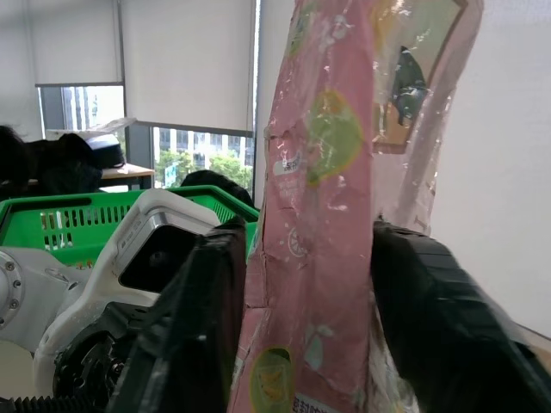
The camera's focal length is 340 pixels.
**Question:** Quick sanity check: point [348, 80] more than 56 mm out from the camera?
**Answer:** Yes.

**Question:** How far into the scene is point [82, 389], counting from the camera?
**Answer:** 144 mm.

**Question:** Range to point [368, 27]?
**Answer:** 82 mm.

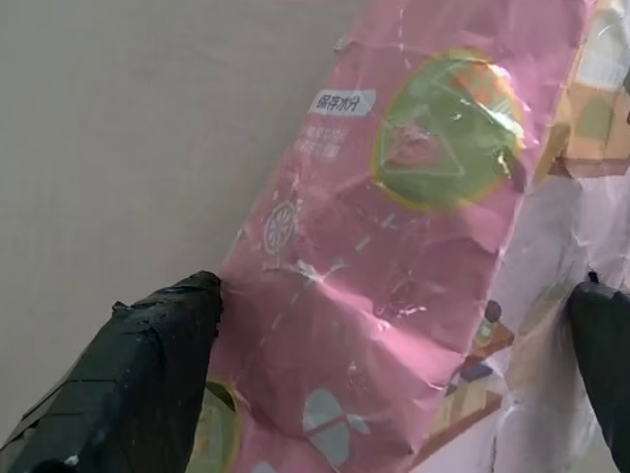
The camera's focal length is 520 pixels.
**Question:** Quick sanity check: point [616, 439] more than 100 mm out from the camera?
**Answer:** No.

**Question:** How far into the scene is point [227, 290], counting from the camera?
**Answer:** 103 mm.

**Question:** Range to point [625, 108]?
**Answer:** 88 mm.

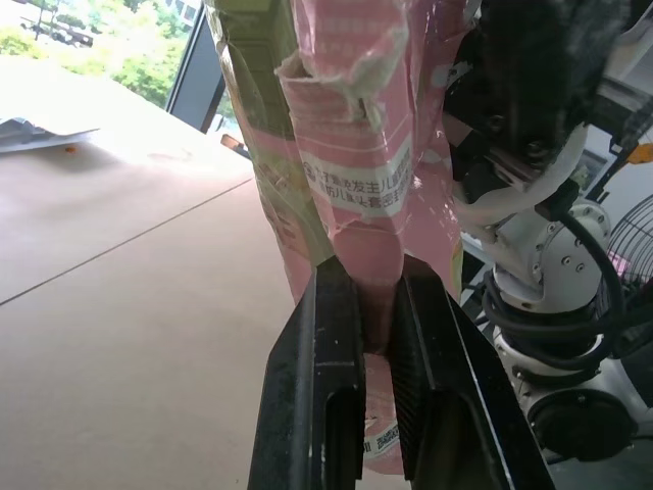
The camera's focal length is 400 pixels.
**Question:** Quick sanity check: point [262, 97] more than 40 mm out from the camera?
**Answer:** Yes.

**Question:** How far into the scene is point [3, 264], counting from the camera?
**Answer:** 299 mm.

**Question:** Range to point [158, 257]?
**Answer:** 396 mm.

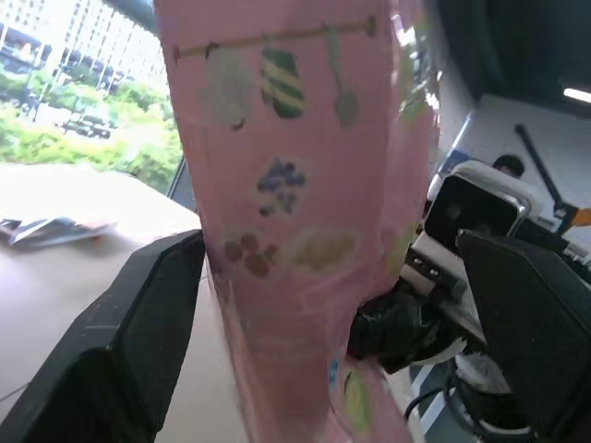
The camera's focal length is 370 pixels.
**Question:** Quick sanity check: point [270, 167] more than 60 mm out from the camera?
**Answer:** Yes.

**Question:** How far into the scene is point [541, 391], counting from the camera?
**Answer:** 68 mm.

**Question:** Range to point [288, 210]?
**Answer:** 76 mm.

